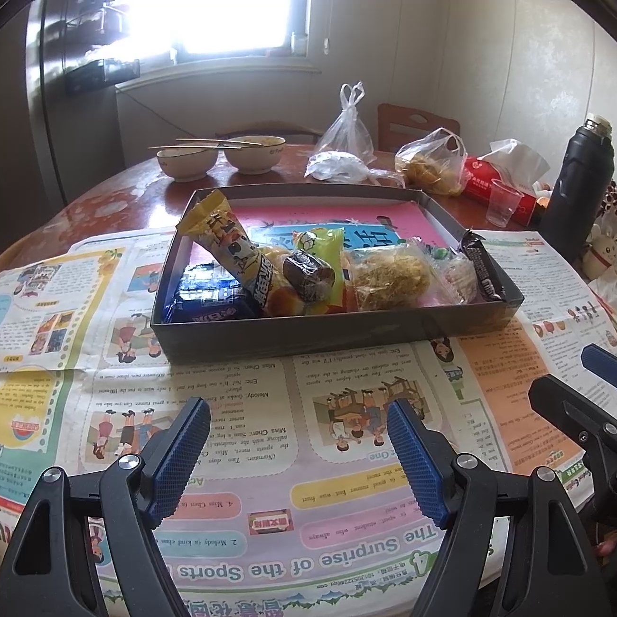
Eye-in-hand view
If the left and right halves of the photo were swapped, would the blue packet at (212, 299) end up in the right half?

Yes.

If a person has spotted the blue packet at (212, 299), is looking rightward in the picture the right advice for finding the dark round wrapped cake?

Yes.

